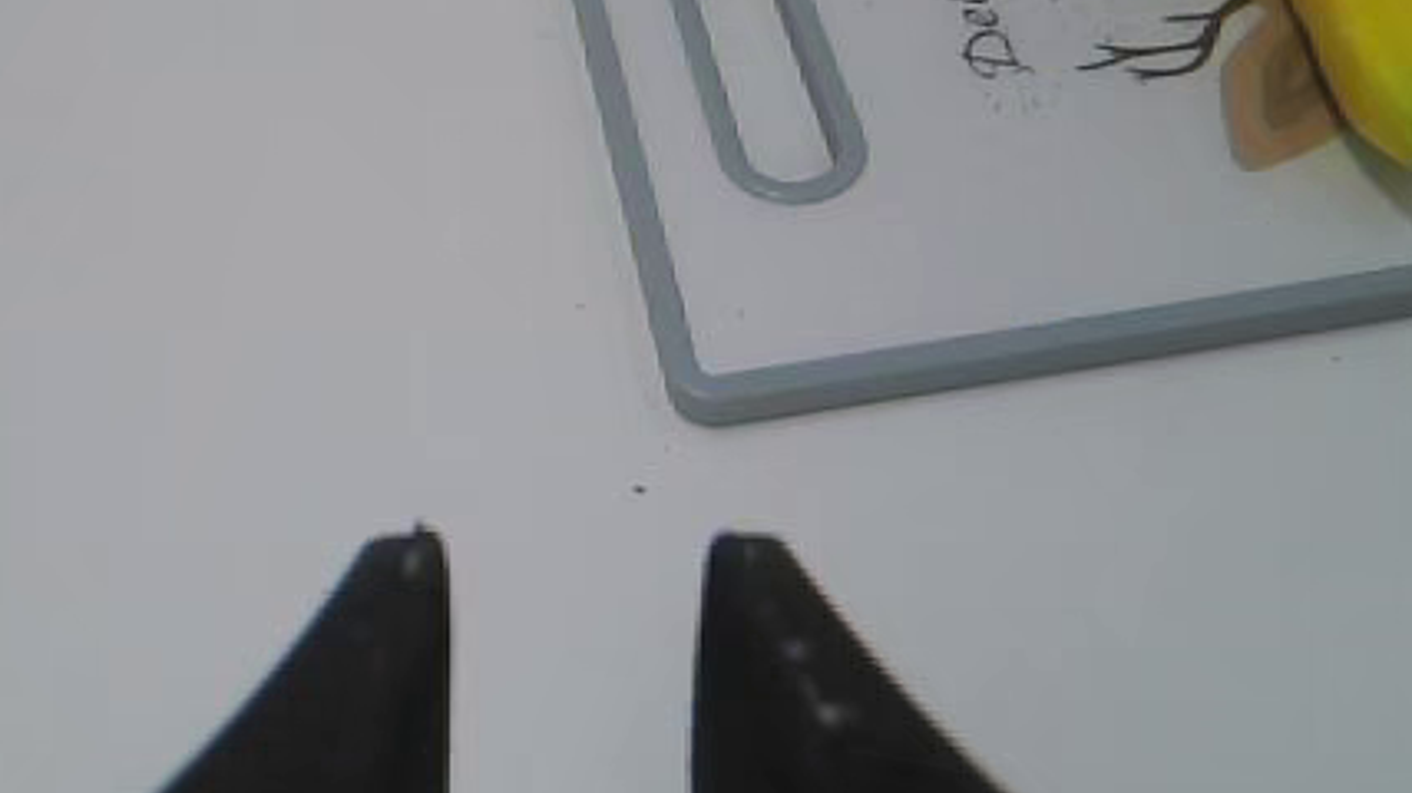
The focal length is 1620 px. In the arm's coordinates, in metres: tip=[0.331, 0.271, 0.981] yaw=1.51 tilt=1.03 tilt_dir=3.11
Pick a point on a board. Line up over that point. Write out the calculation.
Board: pixel (897, 279)
Spot straight below the gripper: below the image
Gap right in the image ≈ 0.078 m
Gap up in the image ≈ 0.198 m
Image right, in the arm's axes = (cos(yaw), sin(yaw)) = (cos(1.51), sin(1.51)) = (0.061, 0.998)
Image up, in the arm's axes = (-sin(yaw), cos(yaw)) = (-0.998, 0.061)
Move = gap right · image right + gap up · image up = 0.078 · (0.061, 0.998) + 0.198 · (-0.998, 0.061) = (-0.193, 0.090) m
Target = tip + move = (0.331, 0.271) + (-0.193, 0.090) = (0.138, 0.361) m
Length of the move = √((-0.193)² + 0.090²) = 0.213 m
Lined up before moving (within 0.02 m)? 0.213 ≥ 0.02, so no
